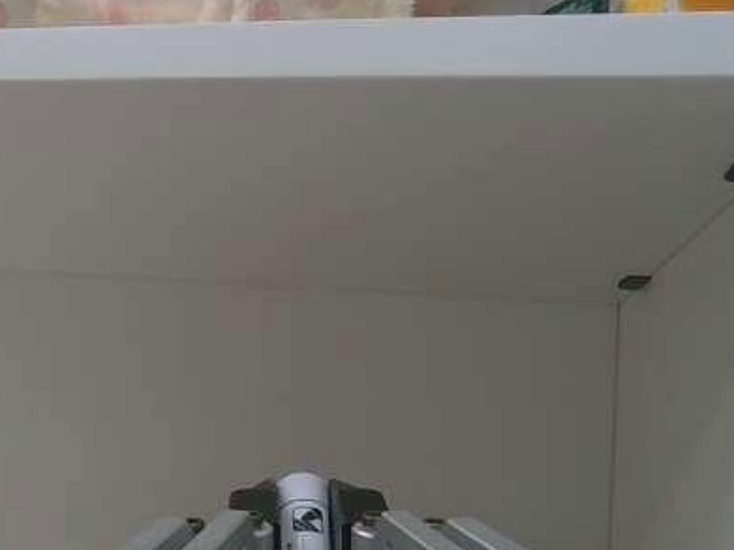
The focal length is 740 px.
- Between point (620, 132) and point (196, 169), what's closest to the camera?
- Out of point (620, 132) and point (196, 169), closest to the camera is point (620, 132).
- I want to know how far point (286, 183) is from the camera. In cm, please.
- Relative to the camera, point (286, 183) sits at a depth of 28.0 cm.
- Hey, which is nearer the camera, point (297, 149) or point (365, 286)?
- In the comparison between point (297, 149) and point (365, 286), the closer to the camera is point (297, 149).
- Please report the distance between the lens and point (119, 340). In cm, please.
- In this image, the depth of point (119, 340) is roughly 43.8 cm.
- Find the distance between point (162, 477) and the camera. In cm, please.
- The depth of point (162, 477) is 41.5 cm.
